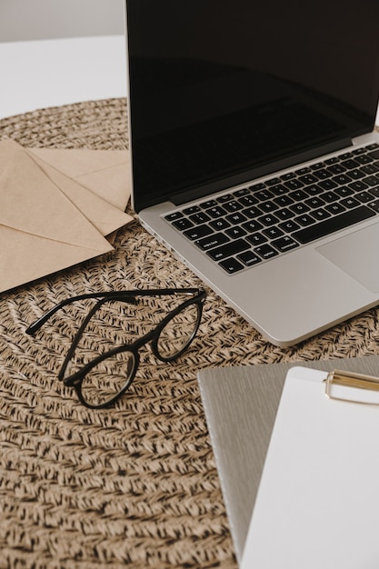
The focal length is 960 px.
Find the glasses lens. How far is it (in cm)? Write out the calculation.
Position in the image: (178, 332)
Edge pixels: (161, 356), (197, 304)
Size in the image = sqrt((197 - 161)**2 + (356 - 304)**2) = 63 px
Actual size ~ 5.0 cm
Distance = focal length * actual size / size in the image = 960 * 5.0 / 63 = 76.2 cm
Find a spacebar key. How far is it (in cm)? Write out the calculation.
Position in the image: (333, 224)
Edge pixels: (294, 238), (372, 210)
Size in the image = sqrt((372 - 294)**2 + (238 - 210)**2) = 83 px
Actual size ~ 7.2 cm
Distance = focal length * actual size / size in the image = 960 * 7.2 / 83 = 83.3 cm
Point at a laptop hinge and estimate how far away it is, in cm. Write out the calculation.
Position in the image: (258, 173)
Edge pixels: (171, 200), (351, 140)
Size in the image = sqrt((351 - 171)**2 + (200 - 140)**2) = 190 px
Actual size ~ 17.5 cm
Distance = focal length * actual size / size in the image = 960 * 17.5 / 190 = 88.4 cm
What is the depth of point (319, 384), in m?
0.688
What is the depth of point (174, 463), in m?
0.669
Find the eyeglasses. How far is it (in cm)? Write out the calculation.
Position in the image: (124, 359)
Edge pixels: (58, 374), (205, 295)
Size in the image = sqrt((205 - 58)**2 + (374 - 295)**2) = 167 px
Actual size ~ 12.8 cm
Distance = focal length * actual size / size in the image = 960 * 12.8 / 167 = 73.6 cm
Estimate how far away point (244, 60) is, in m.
0.847
